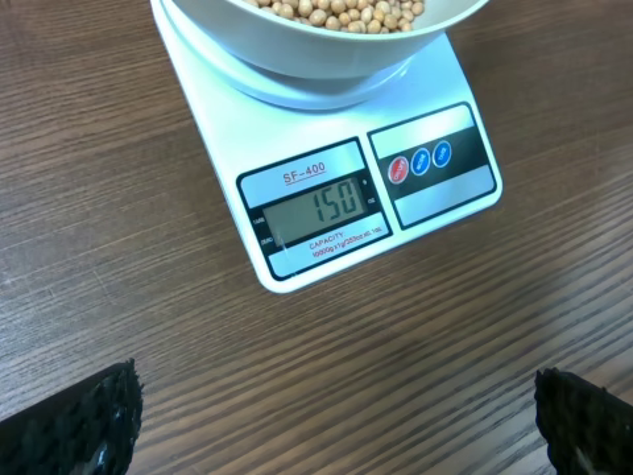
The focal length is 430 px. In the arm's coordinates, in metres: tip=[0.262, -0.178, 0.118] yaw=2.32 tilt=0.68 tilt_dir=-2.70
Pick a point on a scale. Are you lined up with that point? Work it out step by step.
Scale: at (439, 198)
Spot straight below the gripper: (287, 348)
Offset right in the image ≈ 0.080 m
Offset up in the image ≈ 0.081 m
Image right, in the arm's axes = (cos(yaw), sin(yaw)) = (cos(2.32), sin(2.32)) = (-0.681, 0.732)
Image up, in the arm's axes = (-sin(yaw), cos(yaw)) = (-0.732, -0.681)
Move = offset right × image right + offset up × image up = 0.080 × (-0.681, 0.732) + 0.081 × (-0.732, -0.681) = (-0.114, 0.003) m
Goal = tip + move = (0.262, -0.178) + (-0.114, 0.003) = (0.148, -0.175) m
Distance to move = √((-0.114)² + 0.003²) = 0.114 m
Lined up (within 0.02 m)? 0.114 ≥ 0.02, so no
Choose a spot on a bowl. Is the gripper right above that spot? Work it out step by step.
Bowl: at (309, 66)
Spot straight below the gripper: (287, 348)
Offset right in the image ≈ -0.003 m
Offset up in the image ≈ 0.112 m
Image right, in the arm's axes = (cos(yaw), sin(yaw)) = (cos(2.32), sin(2.32)) = (-0.681, 0.732)
Image up, in the arm's axes = (-sin(yaw), cos(yaw)) = (-0.732, -0.681)
Move = offset right × image right + offset up × image up = -0.003 × (-0.681, 0.732) + 0.112 × (-0.732, -0.681) = (-0.080, -0.078) m
Goal = tip + move = (0.262, -0.178) + (-0.080, -0.078) = (0.182, -0.256) m
Distance to move = √((-0.080)² + (-0.078)²) = 0.112 m
Lined up (within 0.02 m)? 0.112 ≥ 0.02, so no
